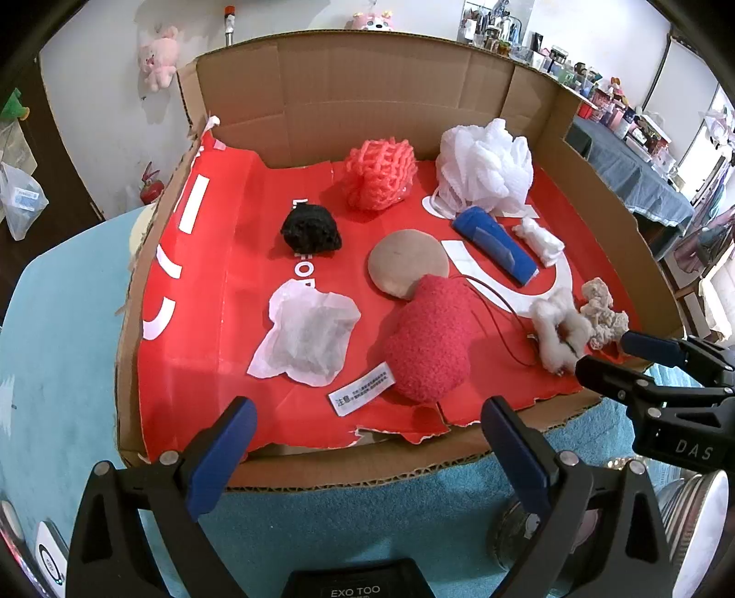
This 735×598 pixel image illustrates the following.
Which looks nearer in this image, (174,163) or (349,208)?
(349,208)

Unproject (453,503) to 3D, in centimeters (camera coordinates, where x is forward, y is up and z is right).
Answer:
(12.7, -10.2, 4.7)

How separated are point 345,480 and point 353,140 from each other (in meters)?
0.268

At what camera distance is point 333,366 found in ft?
0.484

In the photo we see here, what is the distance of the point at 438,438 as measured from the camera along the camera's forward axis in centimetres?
12.6

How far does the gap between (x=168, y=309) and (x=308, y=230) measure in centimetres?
9.7

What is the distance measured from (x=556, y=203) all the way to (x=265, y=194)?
295 millimetres

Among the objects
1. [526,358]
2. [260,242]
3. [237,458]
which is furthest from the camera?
[260,242]

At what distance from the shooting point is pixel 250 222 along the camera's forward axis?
0.191 m

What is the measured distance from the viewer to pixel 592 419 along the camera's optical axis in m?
0.152

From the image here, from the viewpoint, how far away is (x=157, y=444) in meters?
0.085

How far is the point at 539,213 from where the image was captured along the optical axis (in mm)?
248

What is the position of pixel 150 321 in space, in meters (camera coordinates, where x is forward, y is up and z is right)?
(0.110, -0.001, -0.109)

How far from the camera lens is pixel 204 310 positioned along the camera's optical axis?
0.142 metres

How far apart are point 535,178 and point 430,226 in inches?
7.00

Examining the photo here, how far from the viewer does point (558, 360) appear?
0.507 ft

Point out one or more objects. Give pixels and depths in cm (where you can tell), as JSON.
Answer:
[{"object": "red fuzzy pouch", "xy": [430, 341], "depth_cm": 13.3}, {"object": "red liner", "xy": [207, 322], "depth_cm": 14.1}, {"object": "white tissue packet", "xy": [306, 334], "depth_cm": 15.0}, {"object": "thin red cord", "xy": [500, 332]}]

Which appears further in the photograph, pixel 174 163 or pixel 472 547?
pixel 174 163
